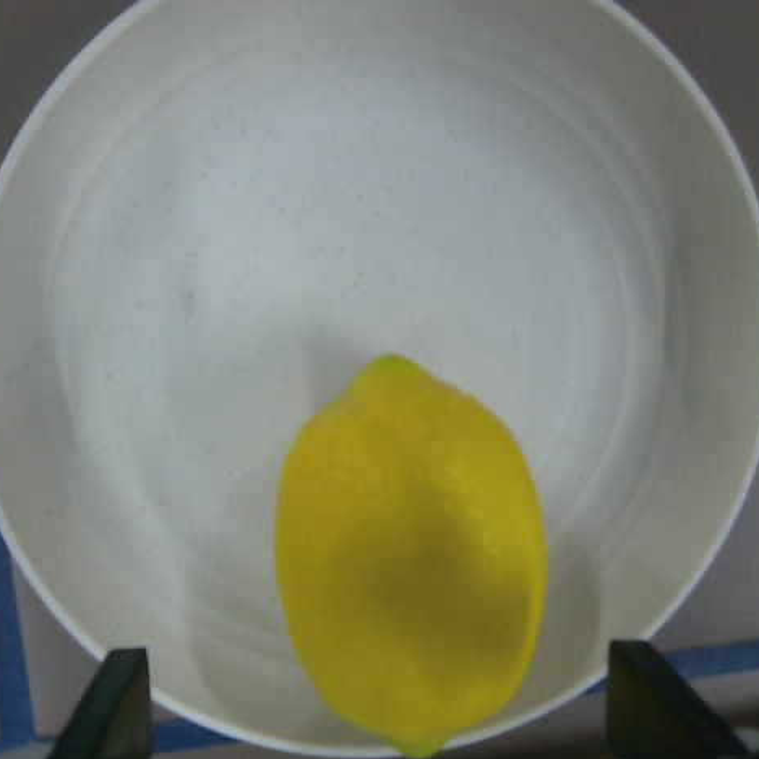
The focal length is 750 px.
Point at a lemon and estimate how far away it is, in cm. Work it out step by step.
Position in the image: (412, 550)
Edge pixels: (274, 556), (547, 556)
Span in pixels = 547 - 274 = 273 px
Actual span ≈ 6.2 cm
Depth = focal length × actual span / span in pixels = 750 × 6.2 / 273 = 17.0 cm
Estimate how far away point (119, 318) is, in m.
0.195
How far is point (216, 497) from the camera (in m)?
0.204
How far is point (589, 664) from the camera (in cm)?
19.6
